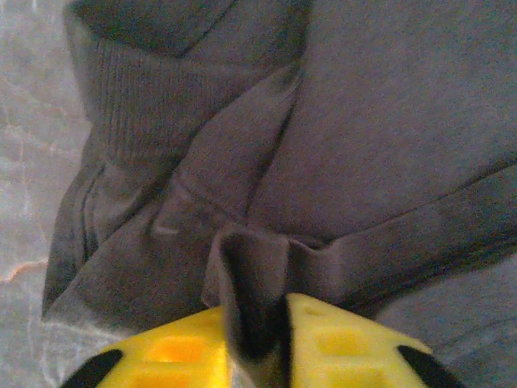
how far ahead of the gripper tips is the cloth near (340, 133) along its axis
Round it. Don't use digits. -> three centimetres
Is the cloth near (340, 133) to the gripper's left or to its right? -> right
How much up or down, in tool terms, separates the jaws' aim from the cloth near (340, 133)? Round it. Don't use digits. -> up: four centimetres
